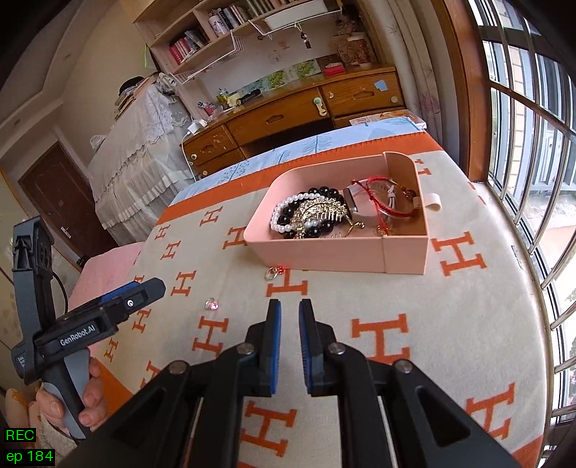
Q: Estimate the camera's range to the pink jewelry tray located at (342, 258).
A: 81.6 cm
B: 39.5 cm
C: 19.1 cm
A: C
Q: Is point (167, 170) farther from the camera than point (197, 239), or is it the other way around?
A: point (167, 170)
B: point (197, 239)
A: A
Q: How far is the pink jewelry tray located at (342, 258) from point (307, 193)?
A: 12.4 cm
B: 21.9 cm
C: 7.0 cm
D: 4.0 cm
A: A
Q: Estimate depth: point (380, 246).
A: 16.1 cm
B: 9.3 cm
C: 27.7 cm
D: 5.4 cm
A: A
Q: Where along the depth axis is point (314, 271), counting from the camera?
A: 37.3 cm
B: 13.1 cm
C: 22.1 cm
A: C
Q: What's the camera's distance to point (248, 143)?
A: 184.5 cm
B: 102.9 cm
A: B
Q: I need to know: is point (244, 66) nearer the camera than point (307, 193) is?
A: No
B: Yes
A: A
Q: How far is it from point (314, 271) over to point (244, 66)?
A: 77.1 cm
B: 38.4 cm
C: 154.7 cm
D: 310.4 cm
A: C
